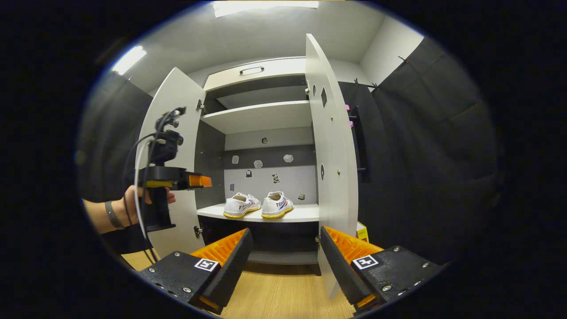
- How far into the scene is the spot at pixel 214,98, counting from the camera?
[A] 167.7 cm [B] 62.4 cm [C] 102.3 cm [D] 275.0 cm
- [B] 62.4 cm
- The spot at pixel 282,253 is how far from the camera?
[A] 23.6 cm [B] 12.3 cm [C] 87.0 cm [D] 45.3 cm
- [D] 45.3 cm
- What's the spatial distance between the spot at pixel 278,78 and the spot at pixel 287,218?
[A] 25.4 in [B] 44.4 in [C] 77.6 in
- [A] 25.4 in
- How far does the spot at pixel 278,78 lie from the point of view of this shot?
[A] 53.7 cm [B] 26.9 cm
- [A] 53.7 cm
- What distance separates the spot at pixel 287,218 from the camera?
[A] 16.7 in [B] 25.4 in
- [A] 16.7 in
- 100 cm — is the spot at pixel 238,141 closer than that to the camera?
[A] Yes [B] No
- [A] Yes
